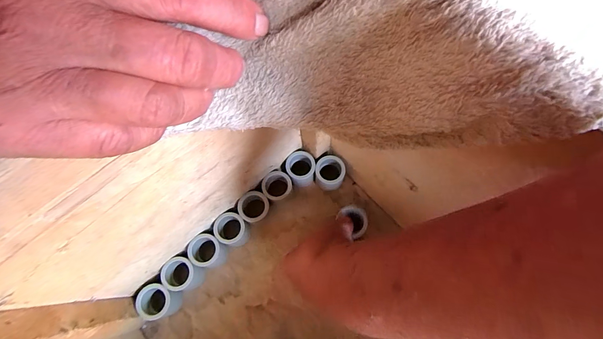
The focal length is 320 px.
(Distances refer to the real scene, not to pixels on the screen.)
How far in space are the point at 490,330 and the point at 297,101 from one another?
0.129m

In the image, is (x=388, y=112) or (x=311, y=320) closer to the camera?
(x=388, y=112)

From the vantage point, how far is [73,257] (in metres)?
0.195

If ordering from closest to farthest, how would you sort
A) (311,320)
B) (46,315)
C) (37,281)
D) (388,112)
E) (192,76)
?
(192,76) < (388,112) < (37,281) < (46,315) < (311,320)

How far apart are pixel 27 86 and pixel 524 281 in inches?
6.09

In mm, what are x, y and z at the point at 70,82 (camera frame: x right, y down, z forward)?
(-74, -28, 101)

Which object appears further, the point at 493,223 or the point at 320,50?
the point at 320,50

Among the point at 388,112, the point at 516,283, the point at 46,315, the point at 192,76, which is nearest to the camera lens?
the point at 516,283

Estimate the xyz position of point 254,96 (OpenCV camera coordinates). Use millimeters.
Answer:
(-25, -39, 169)

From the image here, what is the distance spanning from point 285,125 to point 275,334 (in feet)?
0.784

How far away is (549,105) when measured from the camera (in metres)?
0.113

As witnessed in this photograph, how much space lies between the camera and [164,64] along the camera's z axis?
0.361 ft

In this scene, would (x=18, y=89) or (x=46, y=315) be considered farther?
(x=46, y=315)

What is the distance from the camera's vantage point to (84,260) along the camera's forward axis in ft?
0.675

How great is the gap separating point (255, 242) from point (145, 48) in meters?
0.271

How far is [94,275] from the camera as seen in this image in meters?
0.229

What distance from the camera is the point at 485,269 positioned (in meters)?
0.096

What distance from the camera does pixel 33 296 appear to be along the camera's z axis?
196 mm

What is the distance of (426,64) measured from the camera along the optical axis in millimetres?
135

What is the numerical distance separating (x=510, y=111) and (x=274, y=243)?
0.902ft

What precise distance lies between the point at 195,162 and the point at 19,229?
9.5 cm

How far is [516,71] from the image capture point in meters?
0.116

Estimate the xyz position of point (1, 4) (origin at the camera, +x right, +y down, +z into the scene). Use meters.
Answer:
(-0.088, -0.048, 0.093)
